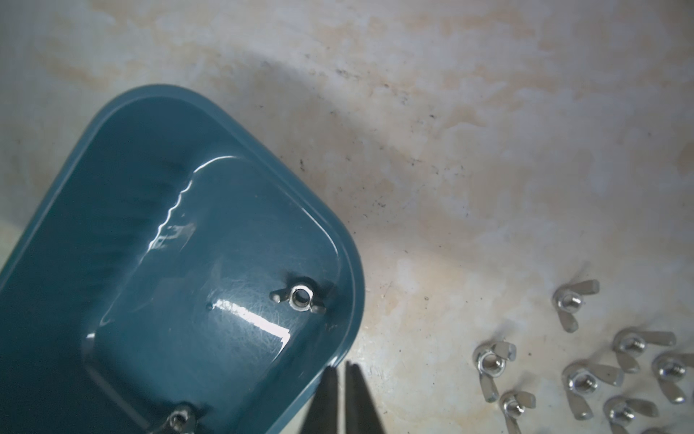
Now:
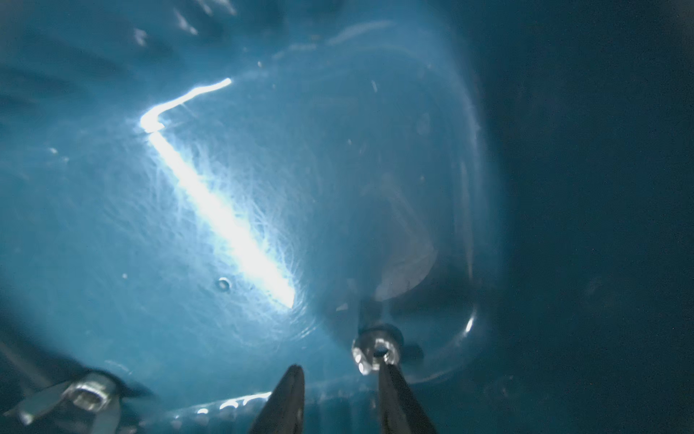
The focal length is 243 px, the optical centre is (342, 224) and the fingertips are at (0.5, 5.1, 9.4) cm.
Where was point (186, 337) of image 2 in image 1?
[209, 353]
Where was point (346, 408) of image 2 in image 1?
[305, 342]
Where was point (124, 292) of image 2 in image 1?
[173, 340]
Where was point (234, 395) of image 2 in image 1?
[251, 382]
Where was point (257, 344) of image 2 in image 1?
[242, 334]
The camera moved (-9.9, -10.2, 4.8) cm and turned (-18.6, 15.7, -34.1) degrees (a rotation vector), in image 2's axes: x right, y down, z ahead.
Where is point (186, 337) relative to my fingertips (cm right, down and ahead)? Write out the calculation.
Match in image 1: (209, 353)
Lens distortion: small
With the camera's turn undone = (209, 353) rotated by (18.6, -15.7, 34.1) degrees = (81, 156)
Shift in y = 156 − 337 = -181 px
Pixels from centre = 156 − 224 = -68 px
Depth = (focal length × move down − pixels from centre × move ahead) / shift = (243 × (-10.2) − (-68) × 4.8) / (-181) = (-2478.6 − (-326.4)) / (-181) = -2152.2 / (-181) = 11.9 cm
Right of the camera ≈ -7.7 cm
Down from the camera ≈ 5.1 cm
From the fingertips = (right, down, depth) − fingertips = (-7.7, 5.1, 11.9) − (0.5, 5.1, 9.4) = (-8.2, 0.0, 2.5) cm
Is that point where the fingertips would close? no
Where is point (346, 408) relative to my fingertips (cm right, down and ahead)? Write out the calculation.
Match in image 1: (305, 342)
Lens distortion: small
With the camera's turn undone = (305, 342) rotated by (18.6, -15.7, 34.1) degrees = (201, 206)
Shift in y = 206 − 408 = -202 px
Pixels from centre = 206 − 224 = -18 px
Depth = (focal length × move down − pixels from centre × move ahead) / shift = (243 × (-10.2) − (-18) × 4.8) / (-202) = (-2478.6 − (-86.4)) / (-202) = -2392.2 / (-202) = 11.8 cm
Right of the camera ≈ 0.2 cm
Down from the camera ≈ 8.3 cm
From the fingertips = (right, down, depth) − fingertips = (0.2, 8.3, 11.8) − (0.5, 5.1, 9.4) = (-0.3, 3.2, 2.4) cm
Is that point where the fingertips would close? no
